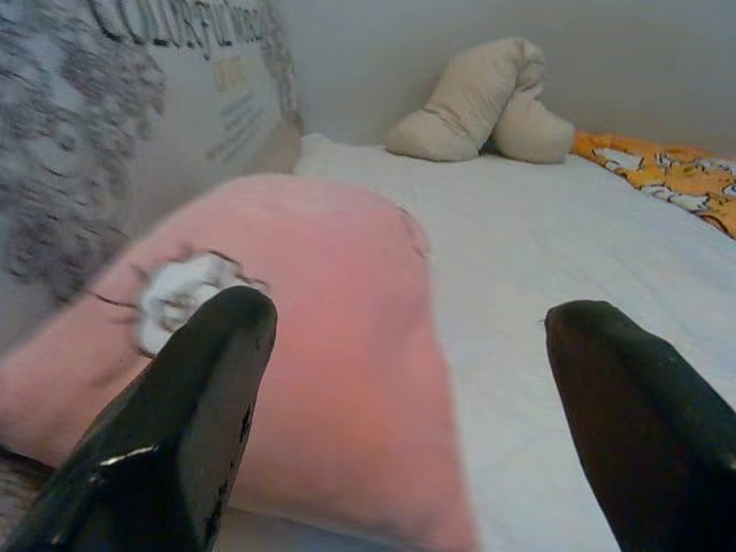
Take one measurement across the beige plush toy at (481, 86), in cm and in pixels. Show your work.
True size: about 24.0 cm
Opposite edges: (480, 148), (482, 45)
Apparent size = sqrt((482 - 480)^2 + (148 - 45)^2) = 103 px
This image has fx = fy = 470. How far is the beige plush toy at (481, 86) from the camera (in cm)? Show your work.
Depth = focal length * true size / apparent size = 470 * 24.0 / 103 = 109.5 cm
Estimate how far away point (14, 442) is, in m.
0.202
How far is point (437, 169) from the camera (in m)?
1.025
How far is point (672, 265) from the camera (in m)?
0.664
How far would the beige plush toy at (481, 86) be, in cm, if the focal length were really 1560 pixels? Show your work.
Depth = focal length * true size / apparent size = 1560 * 24.0 / 103 = 363.5 cm
